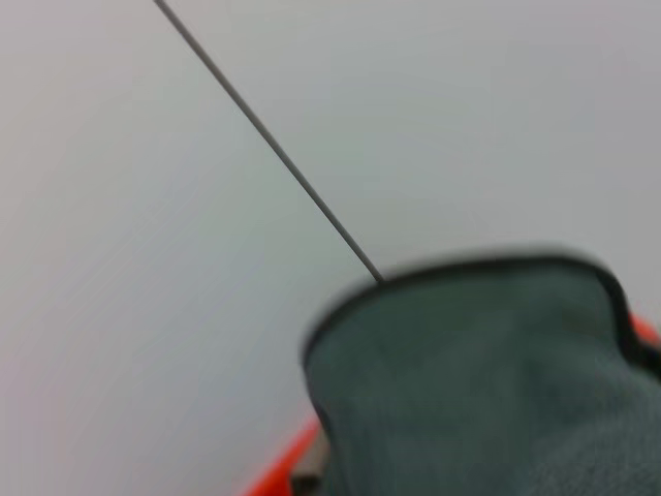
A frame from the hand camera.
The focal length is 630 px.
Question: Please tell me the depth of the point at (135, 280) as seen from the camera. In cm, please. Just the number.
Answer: 29.6

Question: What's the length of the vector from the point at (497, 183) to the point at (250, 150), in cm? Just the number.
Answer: 13.6

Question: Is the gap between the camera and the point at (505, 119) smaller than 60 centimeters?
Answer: yep

